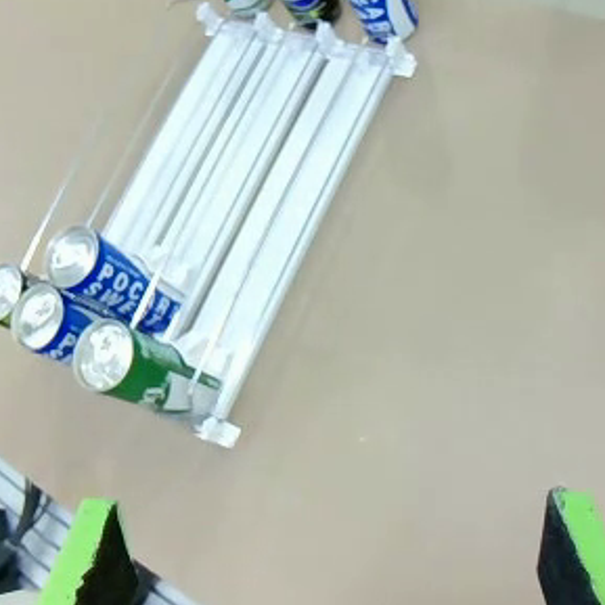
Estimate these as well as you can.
To grasp the green can seen at 122,363, what opening width is needed, in cm? 4.5 cm
Please identify which of the rack seen at 218,210 and the green can seen at 122,363 is nearest the camera. the green can
